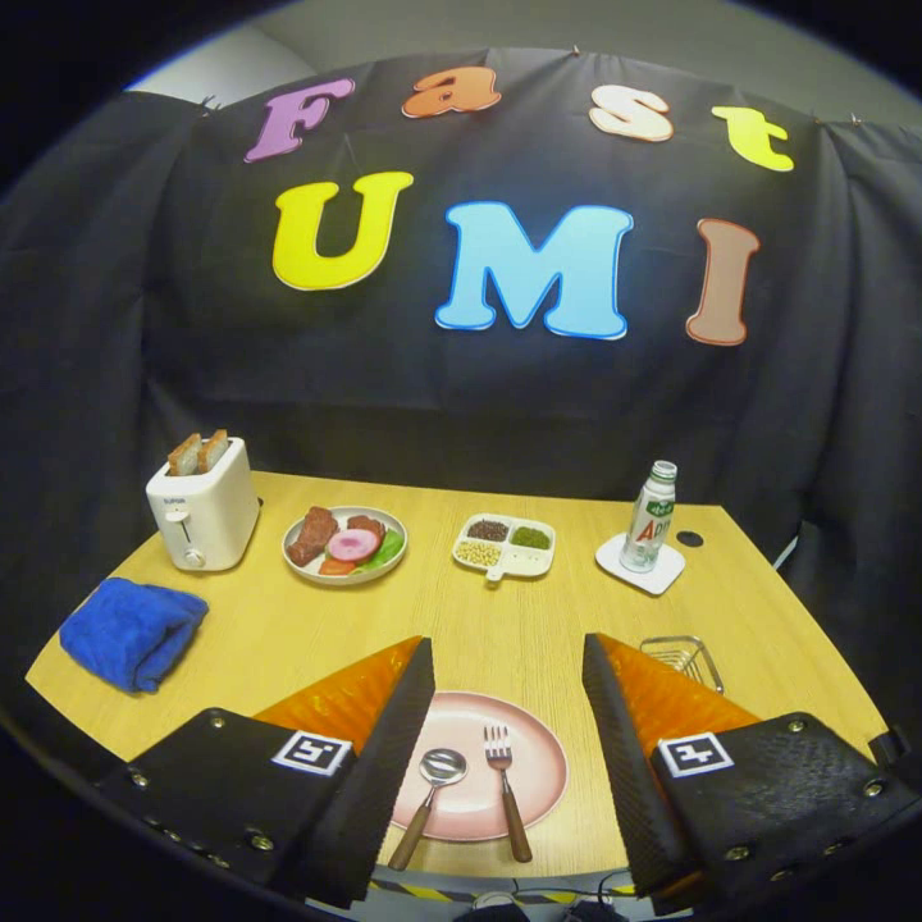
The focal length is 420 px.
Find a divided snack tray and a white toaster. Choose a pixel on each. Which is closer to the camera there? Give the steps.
Divided snack tray: at (489, 555), depth ~ 61.3 cm
White toaster: at (205, 503), depth ~ 42.3 cm
Depths: 42.3 < 61.3
Closer to the camera: white toaster
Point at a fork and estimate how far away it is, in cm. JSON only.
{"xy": [494, 734], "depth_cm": 32.1}
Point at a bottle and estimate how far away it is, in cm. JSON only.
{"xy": [655, 503], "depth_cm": 58.1}
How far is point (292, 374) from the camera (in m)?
0.718
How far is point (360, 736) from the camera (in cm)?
7.7
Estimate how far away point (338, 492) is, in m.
0.748
